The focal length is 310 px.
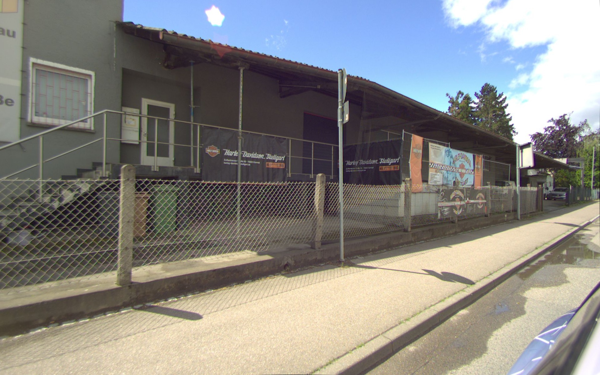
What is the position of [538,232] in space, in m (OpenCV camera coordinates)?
(7.62, 1.48, 9.73)

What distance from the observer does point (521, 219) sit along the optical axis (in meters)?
13.3

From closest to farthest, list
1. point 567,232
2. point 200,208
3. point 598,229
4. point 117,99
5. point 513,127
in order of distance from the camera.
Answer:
point 117,99
point 200,208
point 567,232
point 598,229
point 513,127

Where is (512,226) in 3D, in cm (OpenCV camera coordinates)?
(766, 144, 1098)

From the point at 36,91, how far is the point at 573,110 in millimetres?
86090

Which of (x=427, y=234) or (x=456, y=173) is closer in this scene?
(x=427, y=234)

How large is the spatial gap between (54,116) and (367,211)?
889 cm

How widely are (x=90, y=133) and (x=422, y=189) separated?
9.60 m

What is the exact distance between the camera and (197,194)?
941cm

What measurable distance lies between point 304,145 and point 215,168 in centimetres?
546

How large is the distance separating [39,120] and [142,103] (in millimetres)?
2444

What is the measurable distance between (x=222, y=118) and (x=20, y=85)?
191 inches

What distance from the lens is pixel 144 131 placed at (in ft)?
33.6

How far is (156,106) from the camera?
1054 centimetres

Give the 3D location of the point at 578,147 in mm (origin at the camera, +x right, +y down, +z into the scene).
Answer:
(54589, -6794, 59898)

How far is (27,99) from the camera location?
6.79m

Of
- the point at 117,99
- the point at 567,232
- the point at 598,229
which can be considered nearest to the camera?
the point at 117,99

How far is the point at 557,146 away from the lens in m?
64.3

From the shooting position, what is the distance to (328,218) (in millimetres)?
10193

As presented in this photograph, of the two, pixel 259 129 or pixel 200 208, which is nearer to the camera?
pixel 200 208

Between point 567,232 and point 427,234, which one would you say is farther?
point 567,232

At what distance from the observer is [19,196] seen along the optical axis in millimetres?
6691

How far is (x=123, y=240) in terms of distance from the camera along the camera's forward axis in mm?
6115
